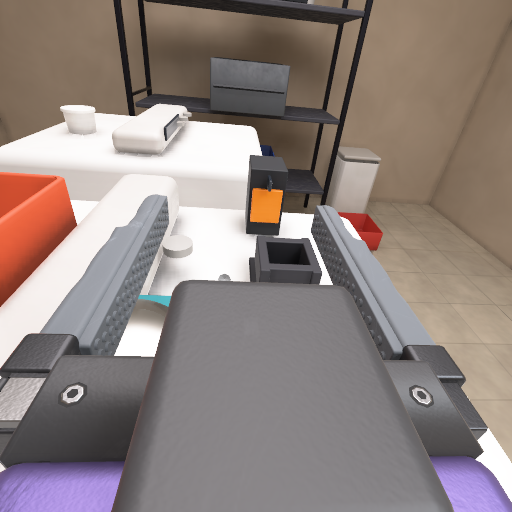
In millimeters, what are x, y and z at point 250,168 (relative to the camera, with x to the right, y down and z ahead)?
(-9, -144, 487)

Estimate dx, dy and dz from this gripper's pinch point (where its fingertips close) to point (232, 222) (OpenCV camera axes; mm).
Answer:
(-38, -41, 402)

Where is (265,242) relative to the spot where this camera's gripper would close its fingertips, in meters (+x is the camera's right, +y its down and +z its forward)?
(0.021, 0.005, 0.253)

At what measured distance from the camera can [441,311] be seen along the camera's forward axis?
1.81 m

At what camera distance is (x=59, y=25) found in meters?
2.26

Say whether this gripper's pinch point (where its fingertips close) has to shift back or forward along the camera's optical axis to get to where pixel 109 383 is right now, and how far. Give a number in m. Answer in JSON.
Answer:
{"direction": "back", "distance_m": 0.110}

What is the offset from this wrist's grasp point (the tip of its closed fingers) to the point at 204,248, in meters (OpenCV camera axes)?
(-0.077, 0.011, 0.319)

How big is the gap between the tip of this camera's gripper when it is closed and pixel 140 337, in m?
0.15

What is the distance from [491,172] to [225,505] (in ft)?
10.71

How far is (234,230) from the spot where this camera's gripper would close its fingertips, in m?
0.38

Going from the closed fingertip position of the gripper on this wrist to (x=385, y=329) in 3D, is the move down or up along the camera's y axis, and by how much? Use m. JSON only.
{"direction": "down", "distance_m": 0.046}

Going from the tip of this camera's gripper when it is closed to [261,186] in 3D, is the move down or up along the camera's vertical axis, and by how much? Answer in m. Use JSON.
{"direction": "up", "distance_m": 0.090}

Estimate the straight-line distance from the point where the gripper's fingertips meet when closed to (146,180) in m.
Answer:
0.39

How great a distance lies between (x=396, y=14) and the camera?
2.33m

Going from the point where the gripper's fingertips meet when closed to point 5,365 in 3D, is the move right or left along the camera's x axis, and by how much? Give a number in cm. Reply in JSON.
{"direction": "left", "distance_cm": 4.8}

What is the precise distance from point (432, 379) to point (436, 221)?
337.3 cm

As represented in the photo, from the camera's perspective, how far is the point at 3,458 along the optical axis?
45mm

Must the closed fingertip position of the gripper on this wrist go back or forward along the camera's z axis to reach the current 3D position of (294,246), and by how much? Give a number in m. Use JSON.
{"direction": "forward", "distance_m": 0.263}

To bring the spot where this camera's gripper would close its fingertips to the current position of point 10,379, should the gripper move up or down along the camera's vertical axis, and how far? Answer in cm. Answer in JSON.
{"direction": "down", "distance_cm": 5.0}

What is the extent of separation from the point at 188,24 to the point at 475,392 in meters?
3.02
